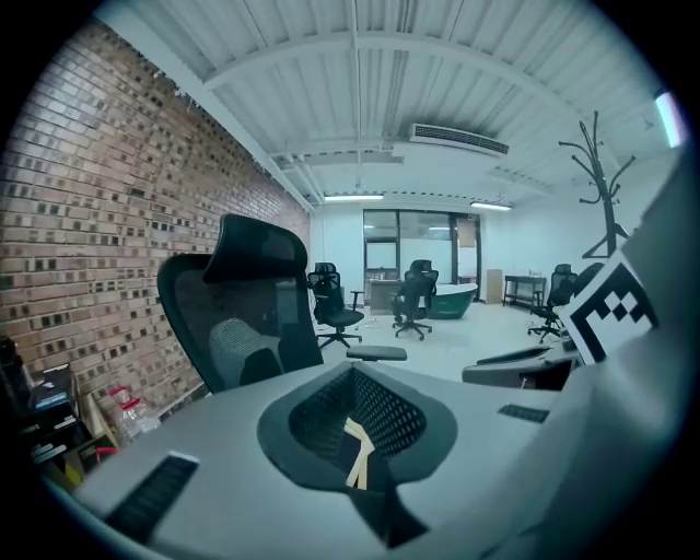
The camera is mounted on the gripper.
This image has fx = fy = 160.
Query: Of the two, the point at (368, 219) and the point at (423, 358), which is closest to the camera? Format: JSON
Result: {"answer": "point at (423, 358)"}
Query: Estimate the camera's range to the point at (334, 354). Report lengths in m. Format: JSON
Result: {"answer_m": 2.74}
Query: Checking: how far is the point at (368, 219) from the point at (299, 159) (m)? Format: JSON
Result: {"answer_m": 4.08}
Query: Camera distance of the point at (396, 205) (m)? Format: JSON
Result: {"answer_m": 6.62}
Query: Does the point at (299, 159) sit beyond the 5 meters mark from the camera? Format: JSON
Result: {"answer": false}
